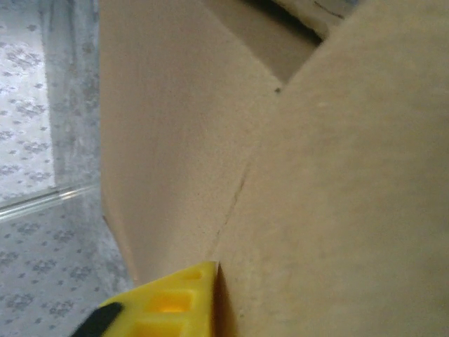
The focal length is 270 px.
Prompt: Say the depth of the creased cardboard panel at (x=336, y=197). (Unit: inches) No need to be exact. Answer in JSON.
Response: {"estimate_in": 2}

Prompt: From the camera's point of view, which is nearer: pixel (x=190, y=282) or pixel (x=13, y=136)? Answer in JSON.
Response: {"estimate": "pixel (x=190, y=282)"}

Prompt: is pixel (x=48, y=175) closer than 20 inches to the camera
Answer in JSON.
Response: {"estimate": false}

